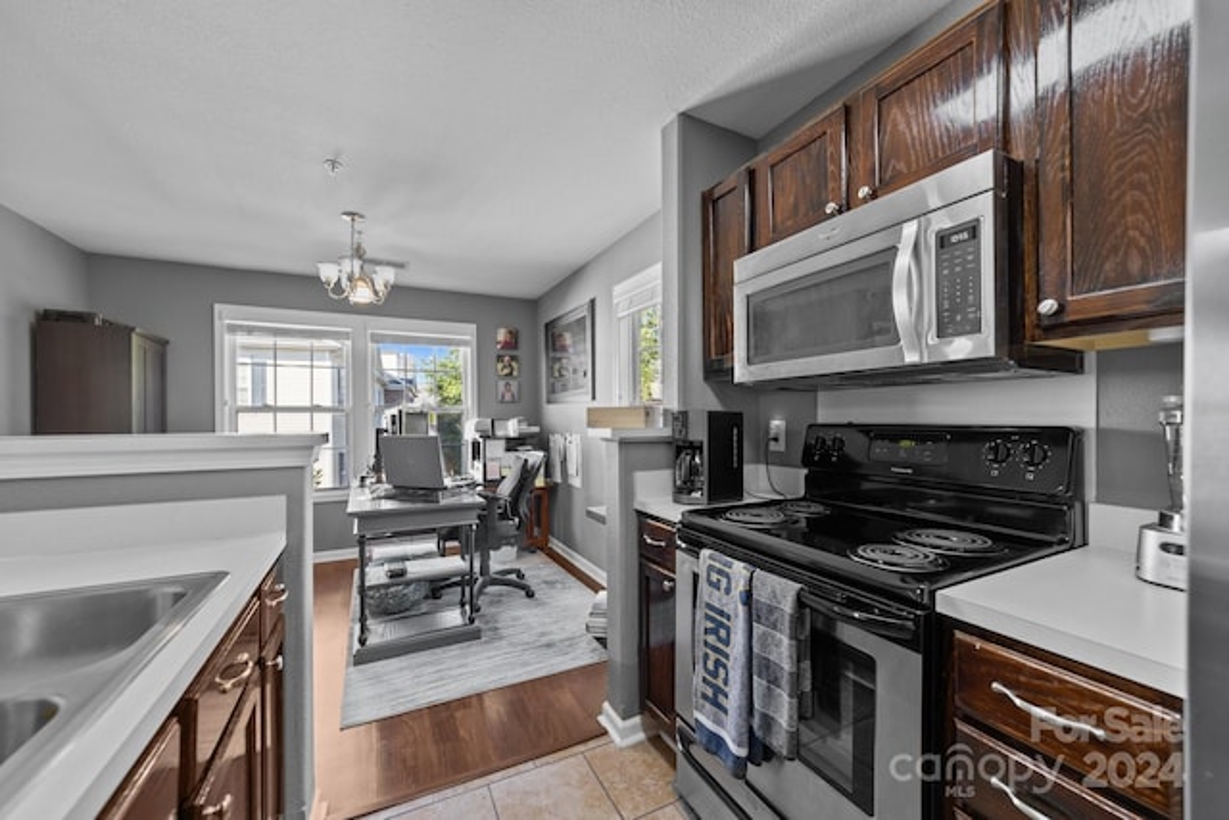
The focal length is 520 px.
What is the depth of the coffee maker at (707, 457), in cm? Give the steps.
Opposite edges: (707, 409), (707, 504)
True span ≈ 37.0 cm
Apparent span = 504 - 409 = 95 px
Depth = focal length · true span / apparent span = 520 · 37.0 / 95 = 202.5 cm
